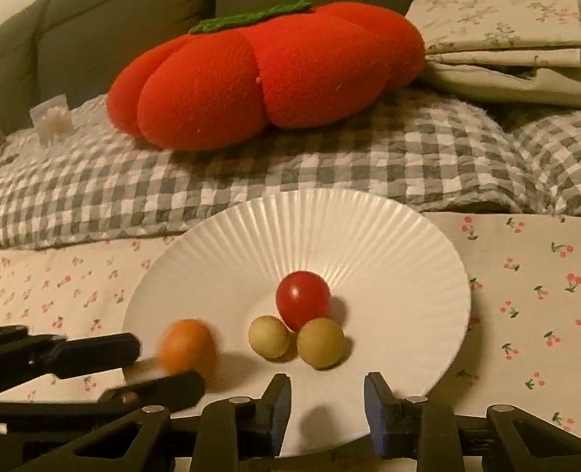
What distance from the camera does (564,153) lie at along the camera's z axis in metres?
0.316

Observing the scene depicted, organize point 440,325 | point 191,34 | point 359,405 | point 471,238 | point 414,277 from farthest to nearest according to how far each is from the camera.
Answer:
point 191,34 → point 471,238 → point 414,277 → point 440,325 → point 359,405

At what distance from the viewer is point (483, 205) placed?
0.937 ft

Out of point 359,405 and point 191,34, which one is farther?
point 191,34

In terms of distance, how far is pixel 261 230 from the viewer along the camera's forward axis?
304mm

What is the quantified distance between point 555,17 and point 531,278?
34.7 centimetres

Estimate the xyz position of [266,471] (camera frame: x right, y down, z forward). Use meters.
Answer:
(-0.015, 0.118, 0.175)

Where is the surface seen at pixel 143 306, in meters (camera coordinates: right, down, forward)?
(-0.099, 0.044, 0.250)

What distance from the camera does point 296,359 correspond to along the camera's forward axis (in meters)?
0.230

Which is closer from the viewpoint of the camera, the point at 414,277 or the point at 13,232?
the point at 414,277

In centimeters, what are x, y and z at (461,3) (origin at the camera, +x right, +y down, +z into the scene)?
(24.2, -36.2, 48.2)

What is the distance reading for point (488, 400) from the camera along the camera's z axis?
181 mm

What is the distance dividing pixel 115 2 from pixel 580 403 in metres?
1.121

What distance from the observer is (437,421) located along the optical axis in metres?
0.077

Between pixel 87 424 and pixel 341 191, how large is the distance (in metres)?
0.239

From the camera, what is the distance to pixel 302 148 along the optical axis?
36.4 cm

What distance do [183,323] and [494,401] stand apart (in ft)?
0.578

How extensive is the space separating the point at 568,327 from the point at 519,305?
0.037m

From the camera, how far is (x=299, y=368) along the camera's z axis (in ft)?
0.733

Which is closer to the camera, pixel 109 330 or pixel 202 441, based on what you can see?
pixel 202 441

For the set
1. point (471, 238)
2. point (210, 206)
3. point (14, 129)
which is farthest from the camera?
point (14, 129)

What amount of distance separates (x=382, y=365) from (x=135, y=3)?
973 millimetres

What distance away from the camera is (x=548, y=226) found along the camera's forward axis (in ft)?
0.840
